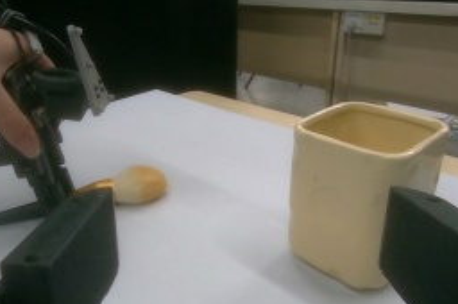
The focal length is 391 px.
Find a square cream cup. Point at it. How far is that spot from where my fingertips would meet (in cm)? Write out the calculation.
Where the fingertips would meet: pixel (245, 207), depth: about 11.2 cm
Square cream cup: pixel (362, 192), depth: about 23.5 cm
Ahead = object depth - fingertip depth = 23.5 - 11.2 = 12.3 cm
Right of the fingertips: about 8.1 cm
Down from the fingertips: about -0.2 cm
Total distance = sqrt(ahead^2 + right^2 + down^2) = sqrt(12.3^2 + 8.1^2 + (-0.2)^2) = 14.7 cm
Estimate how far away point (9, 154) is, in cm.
32.2
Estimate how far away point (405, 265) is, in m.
0.094
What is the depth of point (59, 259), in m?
0.068
